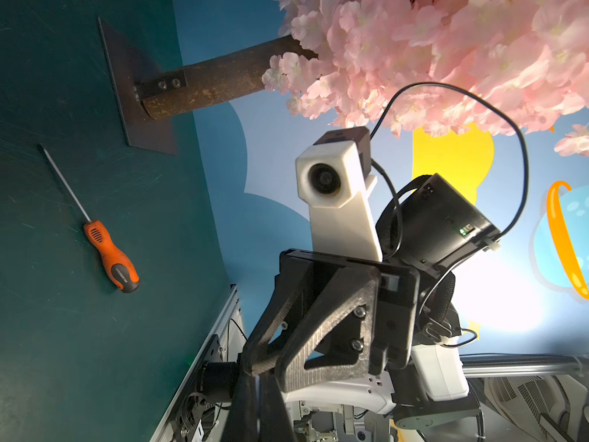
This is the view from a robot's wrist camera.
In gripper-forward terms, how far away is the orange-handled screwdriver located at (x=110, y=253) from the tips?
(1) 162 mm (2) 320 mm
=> 1
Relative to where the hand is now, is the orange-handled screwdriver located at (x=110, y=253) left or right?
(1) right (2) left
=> 2
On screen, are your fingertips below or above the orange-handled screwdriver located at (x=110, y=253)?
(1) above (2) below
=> 2
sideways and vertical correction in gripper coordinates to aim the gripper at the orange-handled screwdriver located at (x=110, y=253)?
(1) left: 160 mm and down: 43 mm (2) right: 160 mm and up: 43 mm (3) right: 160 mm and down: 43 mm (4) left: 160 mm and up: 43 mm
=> 1
